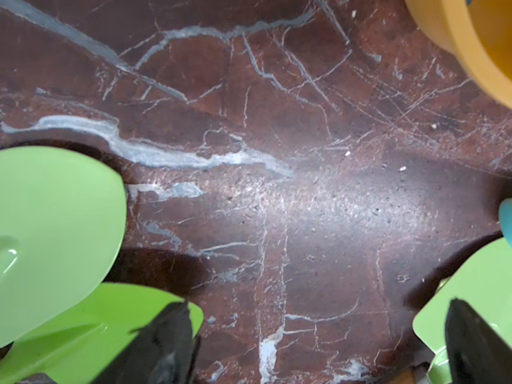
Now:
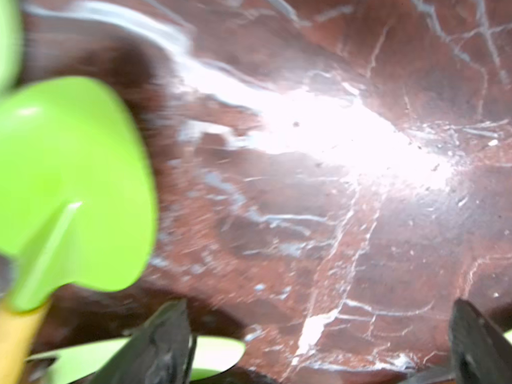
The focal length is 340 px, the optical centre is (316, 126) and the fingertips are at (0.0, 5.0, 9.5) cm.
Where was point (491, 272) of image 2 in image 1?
[391, 259]
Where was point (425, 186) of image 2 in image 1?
[313, 197]
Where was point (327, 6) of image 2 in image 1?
[205, 87]
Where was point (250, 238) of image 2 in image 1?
[193, 274]
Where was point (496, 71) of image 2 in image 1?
[328, 104]
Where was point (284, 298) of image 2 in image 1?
[235, 326]
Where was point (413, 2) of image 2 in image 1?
[258, 73]
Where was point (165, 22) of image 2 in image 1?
[99, 119]
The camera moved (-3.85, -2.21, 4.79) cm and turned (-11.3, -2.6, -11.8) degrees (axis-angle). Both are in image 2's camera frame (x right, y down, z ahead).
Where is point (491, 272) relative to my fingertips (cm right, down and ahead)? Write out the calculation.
Same point in image 1: (391, 259)
Lens distortion: small
Without the rotation = (391, 259) rotated by (11.3, 2.6, 11.8) degrees = (382, 201)
Disparity in x = 382 - 491 = -109 px
Pixels from centre = 382 - 316 = 66 px
Depth = (focal length × move right - pixels from centre × move ahead) / disparity = (340 × (-3.85) - 66 × 4.79) / (-109) = (-1309 - 316.14) / (-109) = -1625.14 / (-109) = 14.9 cm
Right of the camera ≈ 7.6 cm
Down from the camera ≈ 6.0 cm
From the fingertips = (right, down, depth) - fingertips = (7.6, 6.0, 14.9) - (0.0, 5.0, 9.5) = (7.6, 1.0, 5.4) cm
Between the fingers? no
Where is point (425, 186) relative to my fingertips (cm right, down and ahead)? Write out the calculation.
Same point in image 1: (313, 197)
Lens distortion: small
Without the rotation = (313, 197) rotated by (11.3, 2.6, 11.8) degrees = (321, 129)
Disparity in x = 321 - 425 = -104 px
Pixels from centre = 321 - 316 = 5 px
Depth = (focal length × move right - pixels from centre × move ahead) / disparity = (340 × (-3.85) - 5 × 4.79) / (-104) = (-1309 - 23.95) / (-104) = -1332.95 / (-104) = 12.8 cm
Right of the camera ≈ 4.1 cm
Down from the camera ≈ 2.1 cm
From the fingertips = (right, down, depth) - fingertips = (4.1, 2.1, 12.8) - (0.0, 5.0, 9.5) = (4.1, -2.9, 3.3) cm
Between the fingers? no
